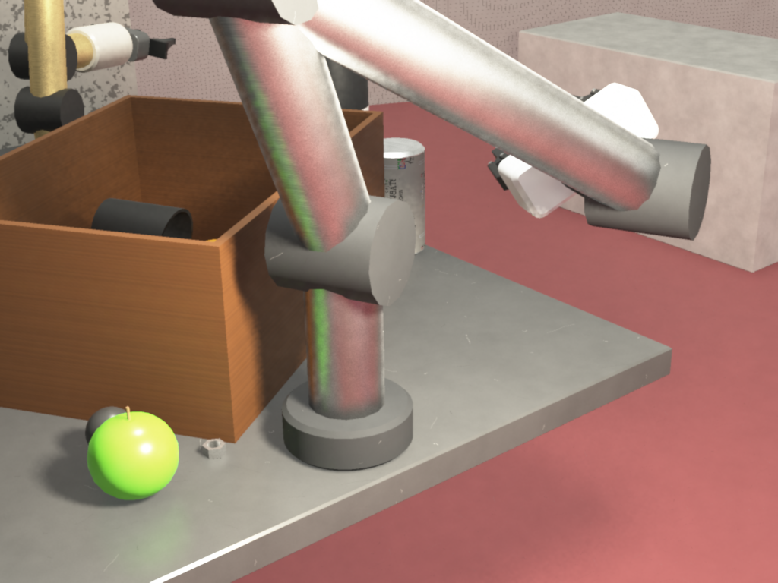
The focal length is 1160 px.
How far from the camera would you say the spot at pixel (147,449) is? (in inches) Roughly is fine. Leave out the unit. 33
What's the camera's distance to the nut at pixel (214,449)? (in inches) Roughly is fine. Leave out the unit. 36
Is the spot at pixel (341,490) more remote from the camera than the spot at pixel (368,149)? no
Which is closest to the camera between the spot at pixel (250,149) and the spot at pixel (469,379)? spot at pixel (469,379)
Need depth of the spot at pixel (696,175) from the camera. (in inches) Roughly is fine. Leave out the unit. 37
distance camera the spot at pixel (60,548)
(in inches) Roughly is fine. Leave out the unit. 32
